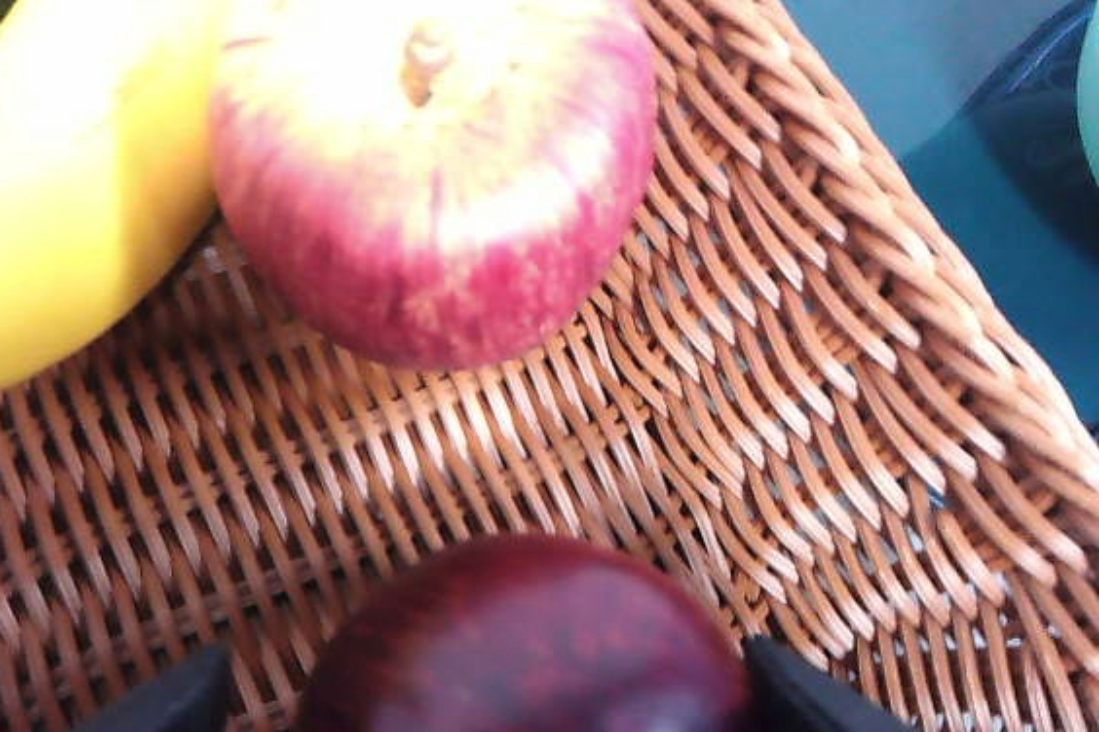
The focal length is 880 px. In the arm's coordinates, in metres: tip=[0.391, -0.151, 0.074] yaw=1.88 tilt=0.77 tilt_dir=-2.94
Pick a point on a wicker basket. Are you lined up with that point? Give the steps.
Wicker basket: at (866, 433)
Spot straight below the gripper: (497, 665)
Offset right in the picture ≈ 0.062 m
Offset up in the picture ≈ 0.040 m
Picture right, in the arm's axes = (cos(yaw), sin(yaw)) = (cos(1.88), sin(1.88)) = (-0.304, 0.953)
Picture up, in the arm's axes = (-sin(yaw), cos(yaw)) = (-0.953, -0.304)
Move = offset right × picture right + offset up × picture up = 0.062 × (-0.304, 0.953) + 0.040 × (-0.953, -0.304) = (-0.057, 0.047) m
Goal = tip + move = (0.391, -0.151) + (-0.057, 0.047) = (0.334, -0.104) m
Length of the move = √((-0.057)² + 0.047²) = 0.074 m
Lined up (within 0.02 m)? 0.074 ≥ 0.02, so no
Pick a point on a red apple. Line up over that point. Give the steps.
Red apple: at (439, 160)
Spot straight below the gripper: (497, 665)
Offset right in the picture ≈ -0.010 m
Offset up in the picture ≈ 0.060 m
Picture right, in the arm's axes = (cos(yaw), sin(yaw)) = (cos(1.88), sin(1.88)) = (-0.304, 0.953)
Picture up, in the arm's axes = (-sin(yaw), cos(yaw)) = (-0.953, -0.304)
Move = offset right × picture right + offset up × picture up = -0.010 × (-0.304, 0.953) + 0.060 × (-0.953, -0.304) = (-0.054, -0.028) m
Goal = tip + move = (0.391, -0.151) + (-0.054, -0.028) = (0.337, -0.179) m
Length of the move = √((-0.054)² + (-0.028)²) = 0.061 m
Lined up to begin with (within 0.02 m)? 0.061 ≥ 0.02, so no
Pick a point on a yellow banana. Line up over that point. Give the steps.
Yellow banana: at (10, 219)
Spot straight below the gripper: (497, 665)
Offset right in the picture ≈ -0.066 m
Offset up in the picture ≈ 0.055 m
Picture right, in the arm's axes = (cos(yaw), sin(yaw)) = (cos(1.88), sin(1.88)) = (-0.304, 0.953)
Picture up, in the arm's axes = (-sin(yaw), cos(yaw)) = (-0.953, -0.304)
Move = offset right × picture right + offset up × picture up = -0.066 × (-0.304, 0.953) + 0.055 × (-0.953, -0.304) = (-0.032, -0.080) m
Goal = tip + move = (0.391, -0.151) + (-0.032, -0.080) = (0.359, -0.231) m
Length of the move = √((-0.032)² + (-0.080)²) = 0.086 m
Lined up to begin with (within 0.02 m)? 0.086 ≥ 0.02, so no
